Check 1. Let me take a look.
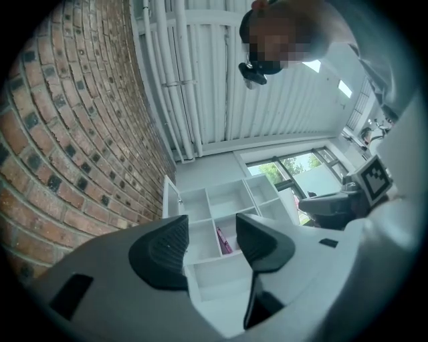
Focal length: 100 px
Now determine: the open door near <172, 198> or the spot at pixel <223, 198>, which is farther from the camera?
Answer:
The spot at pixel <223, 198>
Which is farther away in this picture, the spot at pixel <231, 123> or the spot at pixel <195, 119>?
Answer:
The spot at pixel <231, 123>
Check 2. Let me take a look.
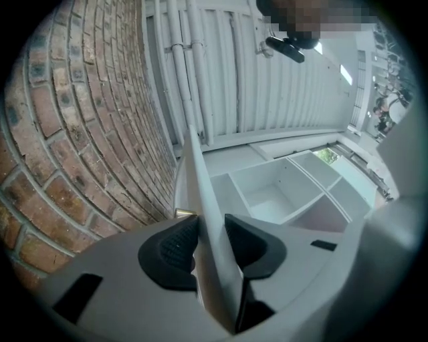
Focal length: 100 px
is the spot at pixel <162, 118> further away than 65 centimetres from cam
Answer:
Yes
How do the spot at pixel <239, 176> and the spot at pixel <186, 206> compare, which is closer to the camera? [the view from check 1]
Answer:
The spot at pixel <186, 206>
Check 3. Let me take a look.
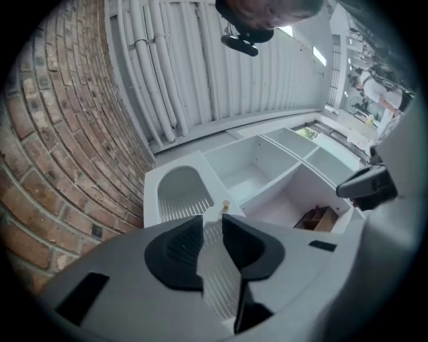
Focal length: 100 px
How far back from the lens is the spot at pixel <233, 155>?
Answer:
Approximately 61 centimetres
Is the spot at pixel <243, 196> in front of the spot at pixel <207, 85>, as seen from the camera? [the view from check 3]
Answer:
Yes
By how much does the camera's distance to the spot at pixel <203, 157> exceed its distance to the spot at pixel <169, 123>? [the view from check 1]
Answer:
Approximately 77 centimetres
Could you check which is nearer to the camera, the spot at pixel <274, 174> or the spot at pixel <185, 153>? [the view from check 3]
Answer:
The spot at pixel <274, 174>
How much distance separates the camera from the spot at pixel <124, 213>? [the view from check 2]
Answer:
Approximately 24 centimetres
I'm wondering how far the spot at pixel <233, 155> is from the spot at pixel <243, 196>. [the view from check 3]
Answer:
Approximately 26 centimetres
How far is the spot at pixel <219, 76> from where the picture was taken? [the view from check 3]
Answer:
Approximately 105 centimetres
